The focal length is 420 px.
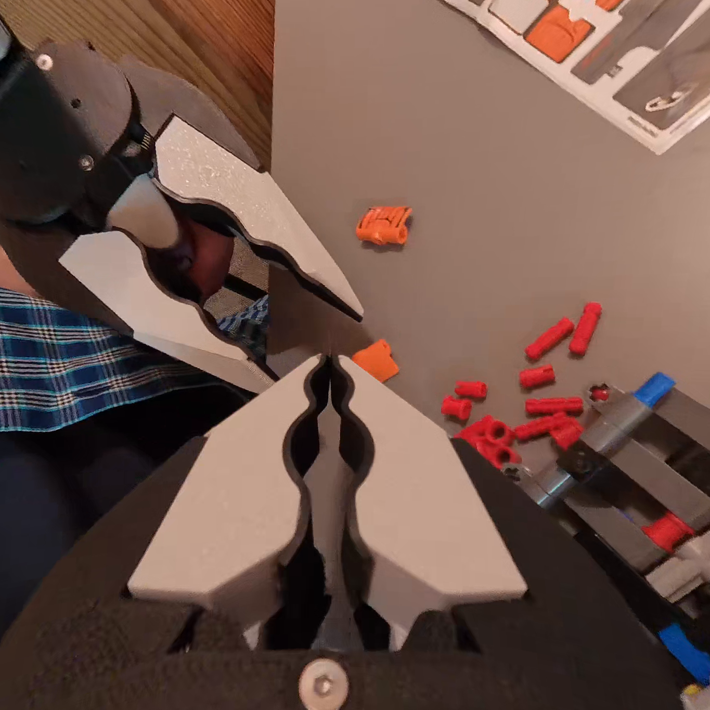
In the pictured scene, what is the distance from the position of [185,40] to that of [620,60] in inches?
18.42

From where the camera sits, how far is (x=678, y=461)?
4.17 inches

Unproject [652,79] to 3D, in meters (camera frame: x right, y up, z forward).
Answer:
(0.092, 0.084, 0.148)

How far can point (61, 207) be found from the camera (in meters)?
0.155

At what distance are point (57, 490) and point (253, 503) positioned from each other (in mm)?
151

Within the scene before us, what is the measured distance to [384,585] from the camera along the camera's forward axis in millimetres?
66

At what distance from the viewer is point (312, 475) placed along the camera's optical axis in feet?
0.597

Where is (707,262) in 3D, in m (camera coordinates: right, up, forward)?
(0.095, 0.024, 0.124)

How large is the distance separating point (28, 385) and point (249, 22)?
511 mm

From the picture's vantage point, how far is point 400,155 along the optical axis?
0.671 feet

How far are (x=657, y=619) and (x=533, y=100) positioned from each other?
173 mm

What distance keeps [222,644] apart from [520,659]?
0.040 metres

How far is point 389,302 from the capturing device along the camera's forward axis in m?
0.185

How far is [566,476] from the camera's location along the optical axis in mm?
111

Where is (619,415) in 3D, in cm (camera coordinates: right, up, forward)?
(6.5, -1.6, 10.7)

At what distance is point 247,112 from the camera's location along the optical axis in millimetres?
543

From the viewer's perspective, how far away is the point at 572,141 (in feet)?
0.517
